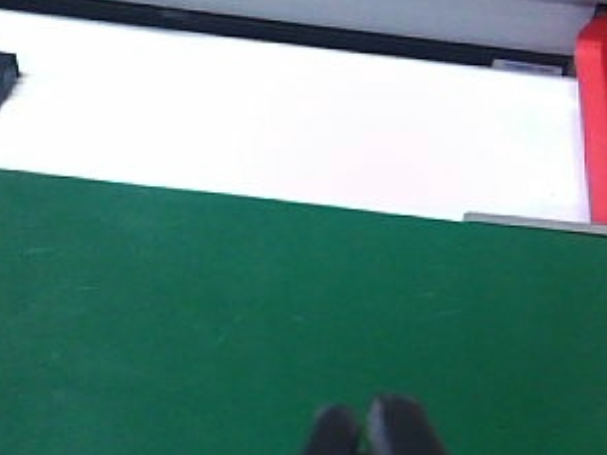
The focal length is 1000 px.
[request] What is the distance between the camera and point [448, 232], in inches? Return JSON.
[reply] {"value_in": 15.0}
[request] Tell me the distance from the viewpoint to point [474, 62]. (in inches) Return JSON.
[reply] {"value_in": 21.8}
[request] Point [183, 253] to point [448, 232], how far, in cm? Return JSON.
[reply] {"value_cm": 10.0}
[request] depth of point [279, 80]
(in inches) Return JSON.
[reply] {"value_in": 21.2}
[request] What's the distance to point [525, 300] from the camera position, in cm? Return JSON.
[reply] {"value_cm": 36.1}
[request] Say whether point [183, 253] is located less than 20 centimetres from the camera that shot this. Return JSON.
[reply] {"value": false}
